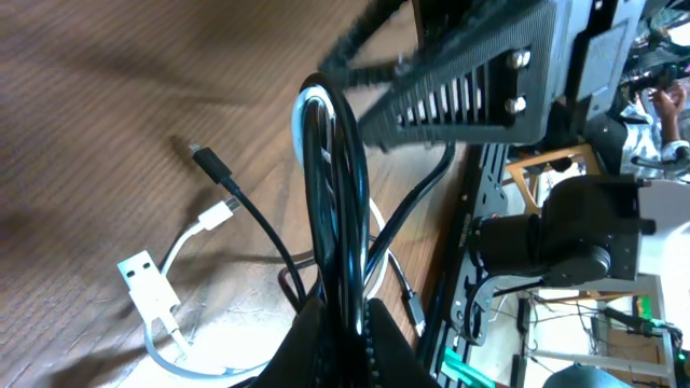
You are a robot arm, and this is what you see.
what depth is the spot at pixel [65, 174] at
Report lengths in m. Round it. 0.17m
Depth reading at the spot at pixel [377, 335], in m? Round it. 0.07m
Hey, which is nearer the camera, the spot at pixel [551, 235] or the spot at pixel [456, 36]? the spot at pixel [456, 36]
